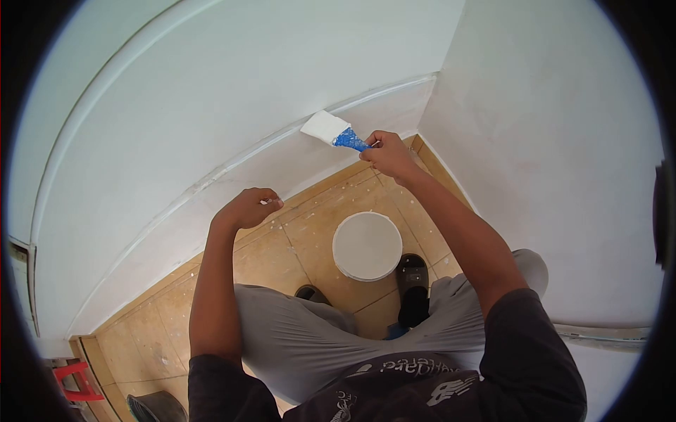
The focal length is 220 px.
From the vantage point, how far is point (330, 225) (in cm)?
76.8

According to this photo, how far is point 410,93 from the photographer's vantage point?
1.691 ft

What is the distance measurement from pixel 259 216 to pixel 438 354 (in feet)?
1.30

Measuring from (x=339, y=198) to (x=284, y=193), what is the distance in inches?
8.38

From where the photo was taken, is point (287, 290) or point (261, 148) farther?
point (287, 290)

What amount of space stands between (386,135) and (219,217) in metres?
0.32

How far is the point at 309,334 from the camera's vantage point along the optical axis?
357mm

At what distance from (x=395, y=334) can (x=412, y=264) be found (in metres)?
0.25

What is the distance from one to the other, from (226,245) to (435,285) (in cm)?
53.1

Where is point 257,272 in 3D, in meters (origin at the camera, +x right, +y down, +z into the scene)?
(-0.299, 0.211, 0.739)

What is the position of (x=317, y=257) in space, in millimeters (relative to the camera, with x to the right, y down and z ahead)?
(-74, 147, 745)

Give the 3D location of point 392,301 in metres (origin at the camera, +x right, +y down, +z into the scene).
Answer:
(0.183, 0.294, 0.684)

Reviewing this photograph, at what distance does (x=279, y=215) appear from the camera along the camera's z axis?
78.1 centimetres

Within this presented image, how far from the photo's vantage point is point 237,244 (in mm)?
766

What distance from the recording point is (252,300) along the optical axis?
0.35 metres

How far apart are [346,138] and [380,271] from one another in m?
0.43

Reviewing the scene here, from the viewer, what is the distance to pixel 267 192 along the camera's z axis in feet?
1.31

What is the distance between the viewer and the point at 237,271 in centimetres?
74.4

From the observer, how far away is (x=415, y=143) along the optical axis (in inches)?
31.29
